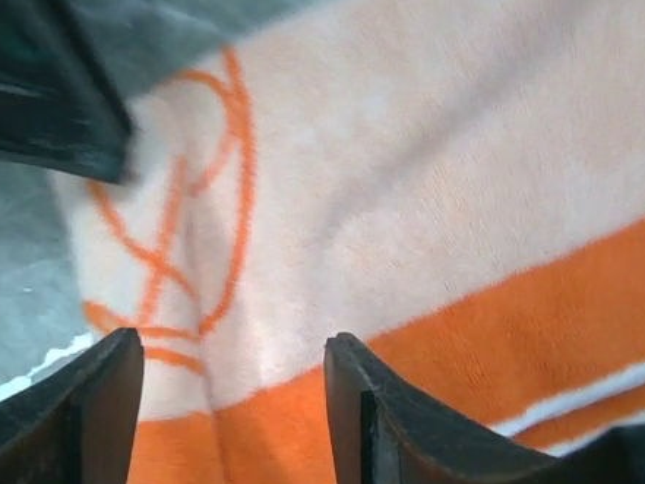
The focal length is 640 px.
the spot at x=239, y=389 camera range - 235 mm.
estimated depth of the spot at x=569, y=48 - 242 mm.
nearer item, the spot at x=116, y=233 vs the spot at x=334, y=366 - The spot at x=334, y=366.
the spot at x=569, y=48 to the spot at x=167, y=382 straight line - 190 mm.
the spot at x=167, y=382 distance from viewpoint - 224 mm.
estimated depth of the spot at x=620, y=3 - 246 mm.
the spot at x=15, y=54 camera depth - 182 mm.
